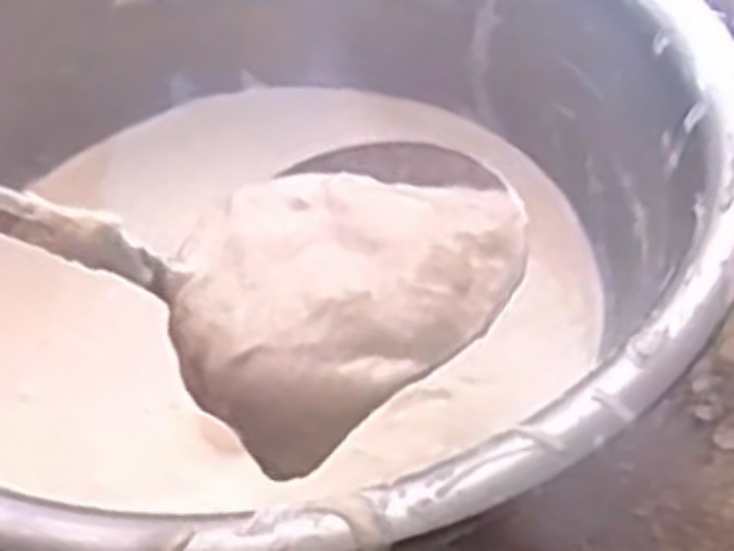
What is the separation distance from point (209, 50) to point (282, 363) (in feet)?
1.874

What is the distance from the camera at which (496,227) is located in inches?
13.83

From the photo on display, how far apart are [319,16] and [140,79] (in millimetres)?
129

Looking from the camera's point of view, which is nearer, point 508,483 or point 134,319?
point 508,483

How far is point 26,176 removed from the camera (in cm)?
82.6

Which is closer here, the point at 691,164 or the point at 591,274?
the point at 691,164

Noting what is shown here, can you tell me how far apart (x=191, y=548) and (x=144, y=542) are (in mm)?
19

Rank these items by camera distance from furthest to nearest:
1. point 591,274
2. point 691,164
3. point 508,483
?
point 591,274
point 691,164
point 508,483

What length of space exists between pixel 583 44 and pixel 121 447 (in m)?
0.359

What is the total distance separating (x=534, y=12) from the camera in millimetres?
786

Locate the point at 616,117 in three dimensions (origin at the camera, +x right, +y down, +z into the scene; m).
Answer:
(0.146, -0.092, 0.738)

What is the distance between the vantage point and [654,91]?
70.0 centimetres

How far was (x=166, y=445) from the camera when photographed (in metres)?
0.698

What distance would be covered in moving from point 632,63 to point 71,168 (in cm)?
37.3

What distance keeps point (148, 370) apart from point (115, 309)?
56 mm

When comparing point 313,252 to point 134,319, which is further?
point 134,319

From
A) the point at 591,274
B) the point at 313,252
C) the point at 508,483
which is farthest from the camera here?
the point at 591,274

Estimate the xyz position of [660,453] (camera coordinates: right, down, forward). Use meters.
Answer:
(0.164, 0.099, 0.690)

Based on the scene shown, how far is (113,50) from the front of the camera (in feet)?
2.774

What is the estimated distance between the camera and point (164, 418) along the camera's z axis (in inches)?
28.11

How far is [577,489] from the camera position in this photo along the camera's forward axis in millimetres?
679

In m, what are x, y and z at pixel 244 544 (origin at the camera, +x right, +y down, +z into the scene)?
(-0.046, 0.101, 0.468)

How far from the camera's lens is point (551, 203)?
790 millimetres
